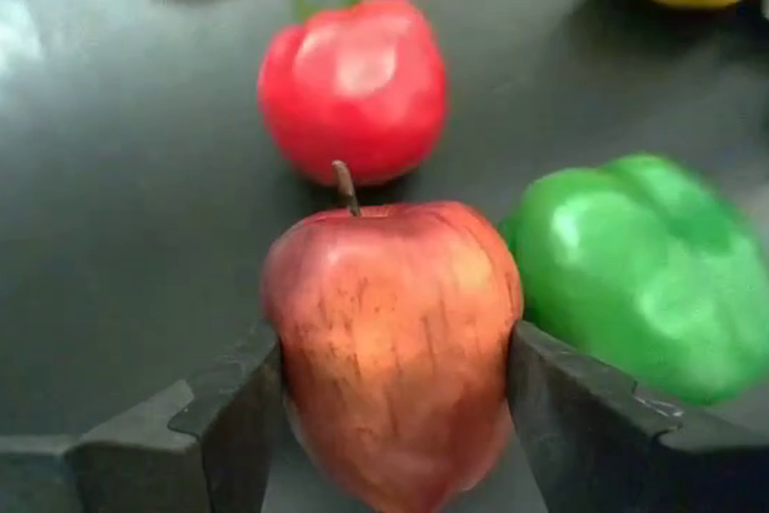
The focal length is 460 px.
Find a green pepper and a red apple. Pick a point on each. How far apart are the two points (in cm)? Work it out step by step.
Green pepper: pixel (648, 275), depth ≈ 12.2 cm
Red apple: pixel (392, 292), depth ≈ 8.8 cm
Difference across the image ≈ 7.1 cm
Depth difference = 12.2 - 8.8 = 3.4 cm
Straight-line distance = √(difference across the image² + depth difference²) = √(7.1² + 3.4²) = 7.9 cm
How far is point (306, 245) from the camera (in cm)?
9.7
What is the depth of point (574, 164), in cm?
20.4
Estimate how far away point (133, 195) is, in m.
0.199
